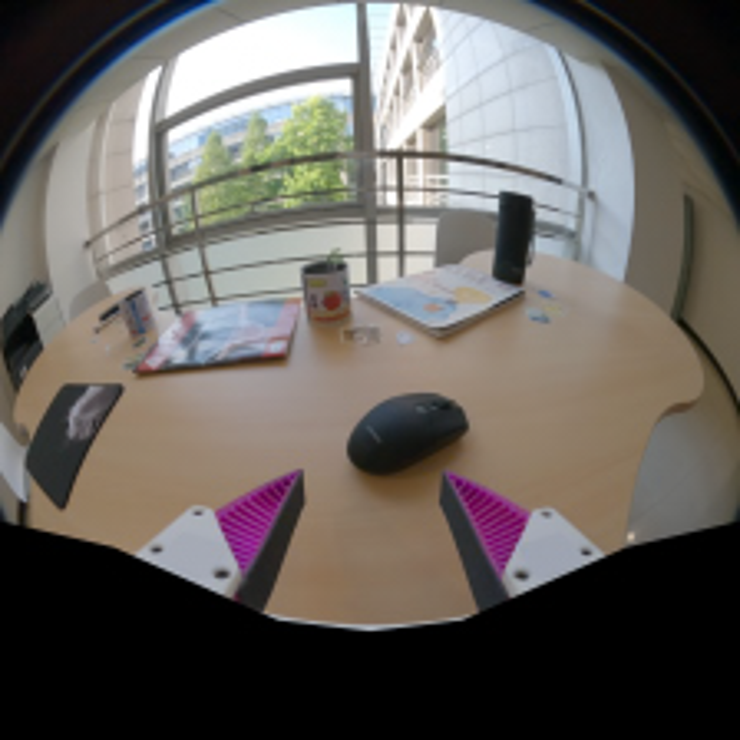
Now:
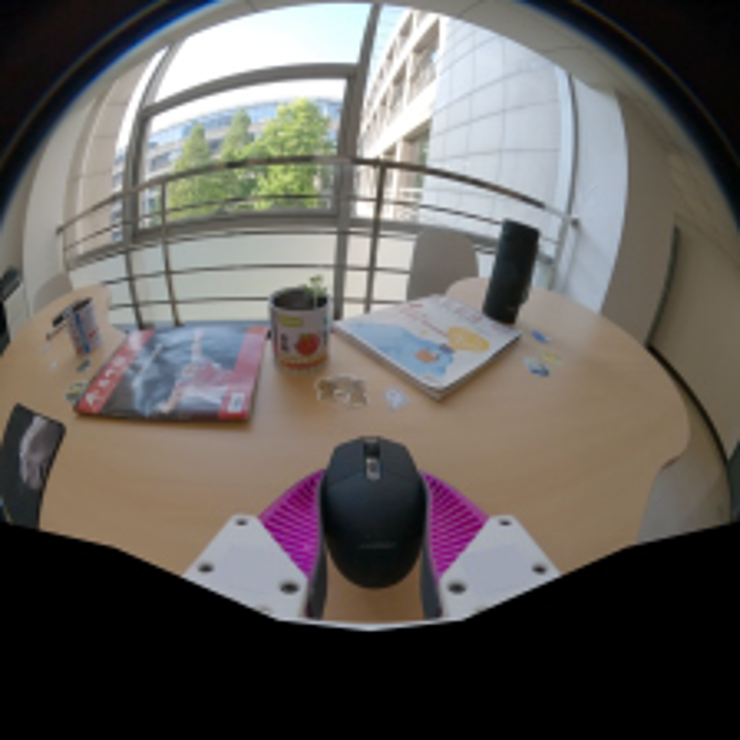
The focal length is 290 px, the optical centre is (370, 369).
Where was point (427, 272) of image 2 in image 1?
[450, 251]
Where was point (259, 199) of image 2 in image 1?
[288, 198]
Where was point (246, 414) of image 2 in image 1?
[284, 353]
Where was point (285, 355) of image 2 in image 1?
[315, 311]
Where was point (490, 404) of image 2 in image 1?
[487, 342]
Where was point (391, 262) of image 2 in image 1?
[419, 245]
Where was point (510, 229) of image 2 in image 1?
[506, 199]
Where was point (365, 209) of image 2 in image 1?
[388, 198]
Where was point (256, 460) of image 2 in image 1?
[290, 382]
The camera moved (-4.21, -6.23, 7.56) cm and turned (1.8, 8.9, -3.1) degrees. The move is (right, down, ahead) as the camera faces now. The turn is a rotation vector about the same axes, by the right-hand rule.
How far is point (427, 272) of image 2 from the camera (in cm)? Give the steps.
Same point in image 1: (450, 251)
Lens distortion: too large to triangulate
Estimated depth ≈ 121.6 cm
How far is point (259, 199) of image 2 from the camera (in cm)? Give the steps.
Same point in image 1: (288, 198)
Lens distortion: too large to triangulate
Estimated depth ≈ 136.0 cm
